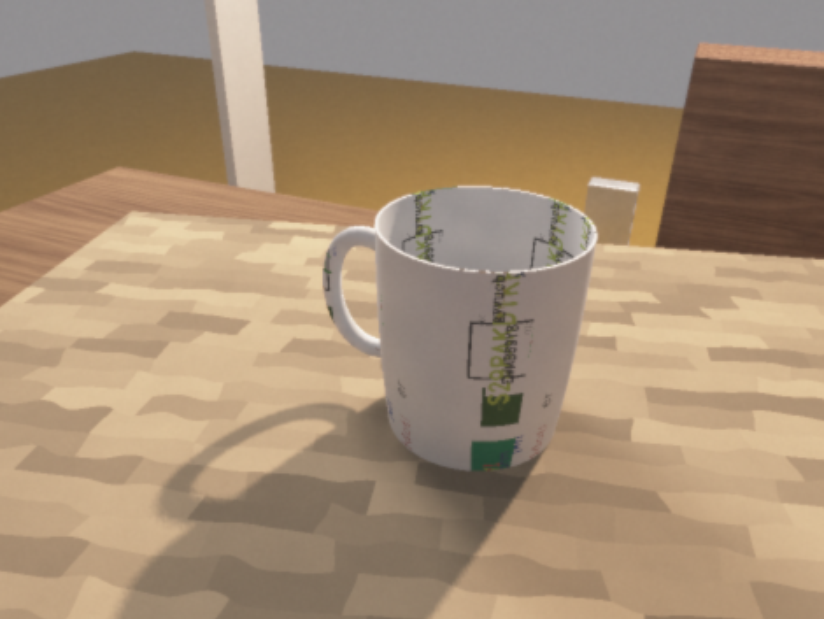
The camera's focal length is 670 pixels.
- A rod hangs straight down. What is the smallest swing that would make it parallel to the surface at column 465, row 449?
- 6 degrees.
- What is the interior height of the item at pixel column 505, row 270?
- 0.103 meters.
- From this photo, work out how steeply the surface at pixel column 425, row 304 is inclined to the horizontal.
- 89 degrees.
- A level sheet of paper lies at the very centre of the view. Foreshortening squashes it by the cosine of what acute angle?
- 60 degrees.
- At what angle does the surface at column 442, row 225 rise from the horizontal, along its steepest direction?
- 89 degrees.
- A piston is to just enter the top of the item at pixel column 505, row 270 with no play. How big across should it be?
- 0.097 meters.
